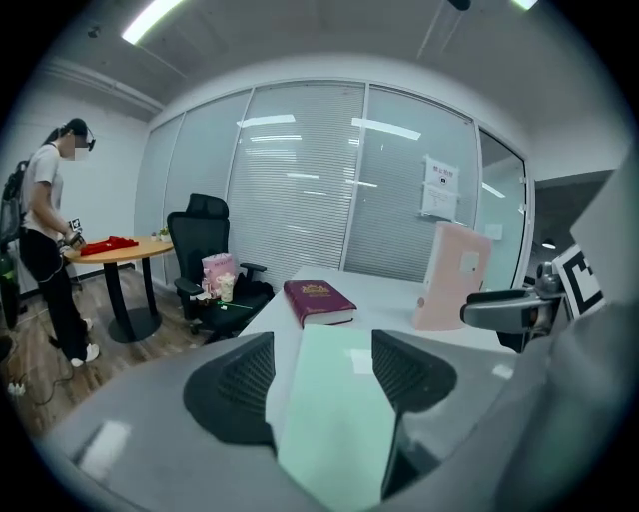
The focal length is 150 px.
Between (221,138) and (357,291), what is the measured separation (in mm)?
1760

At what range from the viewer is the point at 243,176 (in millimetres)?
1104

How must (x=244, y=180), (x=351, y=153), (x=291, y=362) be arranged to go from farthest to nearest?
(x=244, y=180) > (x=351, y=153) > (x=291, y=362)

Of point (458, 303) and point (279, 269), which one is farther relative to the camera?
point (279, 269)

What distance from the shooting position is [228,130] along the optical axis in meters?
1.034

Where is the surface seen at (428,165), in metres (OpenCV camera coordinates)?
(0.823, -0.709, 0.898)

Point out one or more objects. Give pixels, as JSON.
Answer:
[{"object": "folder", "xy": [334, 420]}]

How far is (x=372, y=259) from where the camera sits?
3.620 feet

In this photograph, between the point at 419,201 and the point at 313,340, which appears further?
the point at 419,201

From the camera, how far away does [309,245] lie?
1135mm

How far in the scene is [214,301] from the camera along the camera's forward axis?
84.3 centimetres

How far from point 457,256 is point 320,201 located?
0.922 meters

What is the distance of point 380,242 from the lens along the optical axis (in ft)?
3.518

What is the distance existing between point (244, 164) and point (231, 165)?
0.134 m

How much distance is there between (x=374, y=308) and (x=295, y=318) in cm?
28.6

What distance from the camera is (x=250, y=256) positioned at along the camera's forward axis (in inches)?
47.64

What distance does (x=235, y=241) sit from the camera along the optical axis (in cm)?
120.8

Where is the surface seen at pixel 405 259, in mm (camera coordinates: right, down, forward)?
(650, 11, 1067)
